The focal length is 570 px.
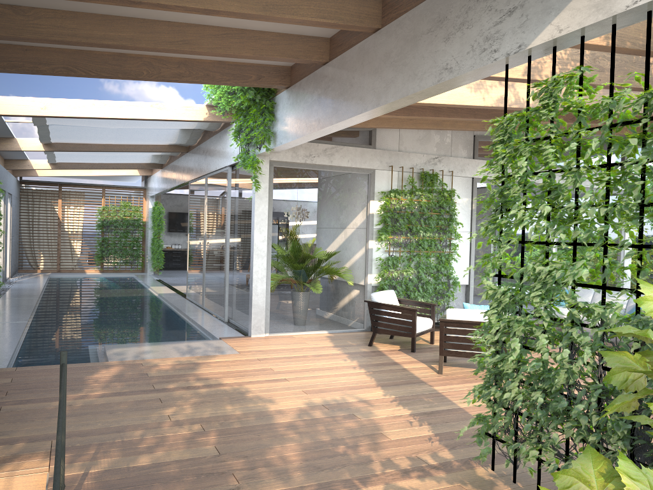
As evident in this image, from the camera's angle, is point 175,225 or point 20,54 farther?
point 175,225

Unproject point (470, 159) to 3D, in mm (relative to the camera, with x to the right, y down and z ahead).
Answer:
(2554, -1516, 9998)

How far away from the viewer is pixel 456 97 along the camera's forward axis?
280 inches

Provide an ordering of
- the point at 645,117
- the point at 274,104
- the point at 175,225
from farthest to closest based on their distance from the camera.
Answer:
the point at 175,225
the point at 274,104
the point at 645,117

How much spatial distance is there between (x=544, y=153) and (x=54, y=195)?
65.6 feet

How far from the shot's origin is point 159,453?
13.0 feet

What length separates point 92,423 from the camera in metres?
4.52

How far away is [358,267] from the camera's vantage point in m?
9.20

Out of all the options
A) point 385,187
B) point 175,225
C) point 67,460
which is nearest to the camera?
point 67,460

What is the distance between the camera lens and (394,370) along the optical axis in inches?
260

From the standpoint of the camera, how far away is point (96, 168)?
54.0 feet

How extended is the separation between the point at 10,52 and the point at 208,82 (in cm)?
207

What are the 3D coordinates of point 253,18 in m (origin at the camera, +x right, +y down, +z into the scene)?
(-0.60, -1.87, 4.68)

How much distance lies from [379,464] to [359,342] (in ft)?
14.3

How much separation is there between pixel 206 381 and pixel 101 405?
45.5 inches

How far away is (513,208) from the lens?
339 cm

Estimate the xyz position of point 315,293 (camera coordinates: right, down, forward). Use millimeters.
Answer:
(-176, 768, 8903)

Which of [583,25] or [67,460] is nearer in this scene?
[583,25]

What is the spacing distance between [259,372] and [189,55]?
12.2 ft

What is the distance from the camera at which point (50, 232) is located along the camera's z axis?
19817 millimetres

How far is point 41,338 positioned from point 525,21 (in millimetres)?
7790

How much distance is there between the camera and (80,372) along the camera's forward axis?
240 inches

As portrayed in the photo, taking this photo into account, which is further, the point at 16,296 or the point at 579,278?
the point at 16,296
